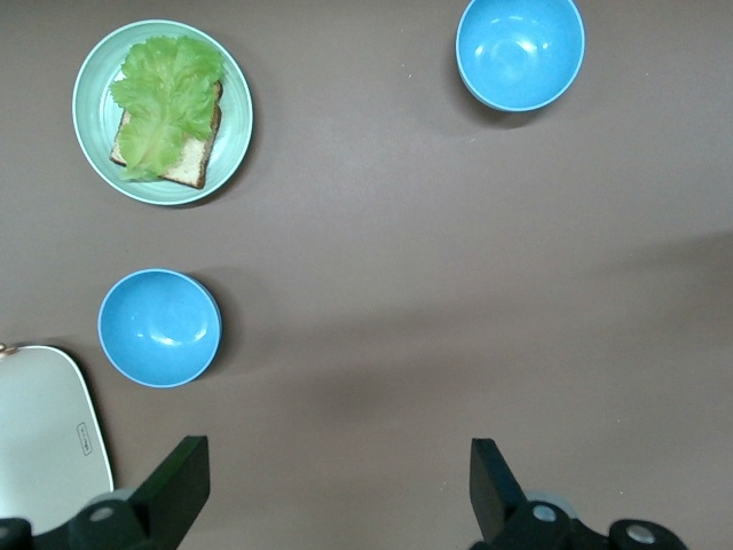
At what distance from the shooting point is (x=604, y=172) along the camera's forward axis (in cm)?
51.8

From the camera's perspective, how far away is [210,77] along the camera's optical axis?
481 millimetres

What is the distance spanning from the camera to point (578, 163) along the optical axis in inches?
20.34

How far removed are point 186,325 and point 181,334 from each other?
0.038ft

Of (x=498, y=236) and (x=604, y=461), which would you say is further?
(x=604, y=461)

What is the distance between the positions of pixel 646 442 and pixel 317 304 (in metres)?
0.452

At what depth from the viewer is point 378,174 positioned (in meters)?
0.518

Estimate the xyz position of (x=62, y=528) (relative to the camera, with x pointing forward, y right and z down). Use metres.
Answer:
(0.106, -0.074, 0.060)

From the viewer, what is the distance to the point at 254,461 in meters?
0.561

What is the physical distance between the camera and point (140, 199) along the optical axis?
1.611 ft

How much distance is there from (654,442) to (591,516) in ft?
0.410

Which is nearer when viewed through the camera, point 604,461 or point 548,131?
point 548,131

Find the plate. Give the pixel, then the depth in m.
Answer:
(164,112), 0.477 m

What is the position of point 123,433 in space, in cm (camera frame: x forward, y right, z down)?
(55.6, -31.2, 19.4)

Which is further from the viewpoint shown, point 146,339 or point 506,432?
point 506,432

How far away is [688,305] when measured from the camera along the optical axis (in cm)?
53.8

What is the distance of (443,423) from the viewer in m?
0.555

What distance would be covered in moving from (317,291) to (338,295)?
0.082 ft
